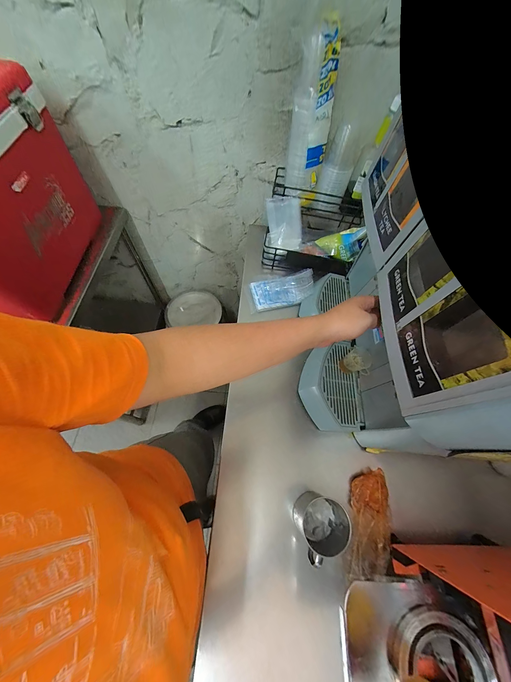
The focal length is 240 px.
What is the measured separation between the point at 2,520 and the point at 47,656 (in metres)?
0.081

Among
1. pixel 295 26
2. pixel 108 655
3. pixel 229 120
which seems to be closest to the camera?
pixel 108 655

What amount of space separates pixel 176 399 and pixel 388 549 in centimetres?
121.1

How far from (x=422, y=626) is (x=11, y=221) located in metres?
1.102

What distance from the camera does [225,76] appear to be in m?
0.575

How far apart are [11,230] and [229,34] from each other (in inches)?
26.84

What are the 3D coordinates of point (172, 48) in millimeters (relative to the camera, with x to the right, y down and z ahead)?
(-184, -647, 522)

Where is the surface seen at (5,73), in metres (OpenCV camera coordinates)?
(-0.560, -0.599, 0.529)

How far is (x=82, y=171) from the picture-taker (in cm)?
80.7

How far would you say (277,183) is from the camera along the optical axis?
2.466 ft

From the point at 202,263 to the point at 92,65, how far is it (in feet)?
2.168

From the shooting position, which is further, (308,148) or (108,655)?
(308,148)

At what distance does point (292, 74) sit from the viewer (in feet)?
1.828

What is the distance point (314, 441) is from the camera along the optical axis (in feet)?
2.598

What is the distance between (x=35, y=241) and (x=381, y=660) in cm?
110.1

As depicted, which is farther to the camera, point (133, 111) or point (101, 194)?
point (101, 194)

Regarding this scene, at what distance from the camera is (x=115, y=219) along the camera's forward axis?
0.958 m

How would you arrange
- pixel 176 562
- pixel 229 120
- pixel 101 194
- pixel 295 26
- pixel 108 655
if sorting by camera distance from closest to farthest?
1. pixel 108 655
2. pixel 176 562
3. pixel 295 26
4. pixel 229 120
5. pixel 101 194

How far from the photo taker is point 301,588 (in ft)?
1.853

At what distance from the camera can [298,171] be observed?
657mm

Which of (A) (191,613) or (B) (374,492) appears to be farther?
(B) (374,492)

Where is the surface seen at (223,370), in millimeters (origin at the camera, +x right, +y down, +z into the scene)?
(-49, 45, 359)

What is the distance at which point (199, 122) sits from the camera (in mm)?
663
